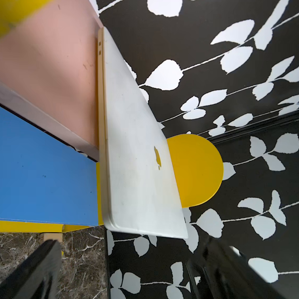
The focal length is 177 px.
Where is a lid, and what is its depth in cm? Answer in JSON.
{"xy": [135, 171], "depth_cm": 16.9}
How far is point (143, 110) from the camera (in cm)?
27.0
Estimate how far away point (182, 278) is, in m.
0.723
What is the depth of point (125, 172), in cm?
14.6
